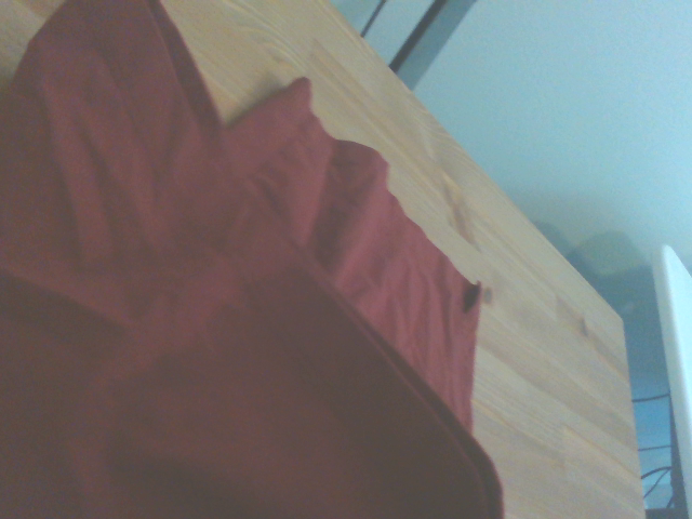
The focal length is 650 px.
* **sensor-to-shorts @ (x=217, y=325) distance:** 0.277 meters
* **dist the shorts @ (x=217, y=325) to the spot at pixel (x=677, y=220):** 1.032 meters
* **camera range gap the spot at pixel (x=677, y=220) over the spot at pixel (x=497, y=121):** 0.159 meters
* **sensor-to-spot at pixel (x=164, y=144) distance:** 0.292 meters
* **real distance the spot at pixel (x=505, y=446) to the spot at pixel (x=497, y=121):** 0.594 meters
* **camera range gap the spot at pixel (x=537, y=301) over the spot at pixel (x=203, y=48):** 0.252 meters
